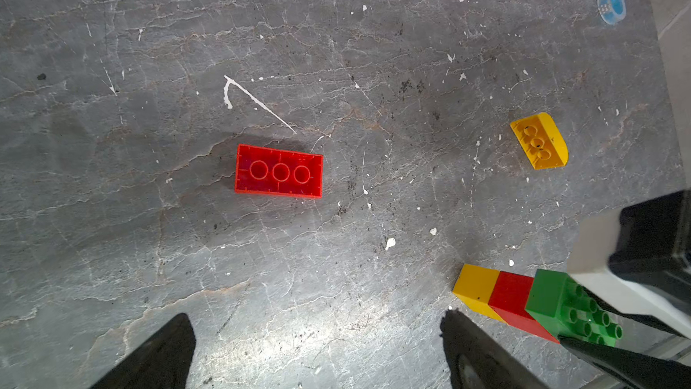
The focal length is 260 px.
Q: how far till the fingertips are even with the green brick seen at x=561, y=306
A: 58 millimetres.
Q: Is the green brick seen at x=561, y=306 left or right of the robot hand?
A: Right.
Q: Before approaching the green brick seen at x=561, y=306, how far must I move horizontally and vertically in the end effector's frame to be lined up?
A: 160 millimetres right, 59 millimetres down.
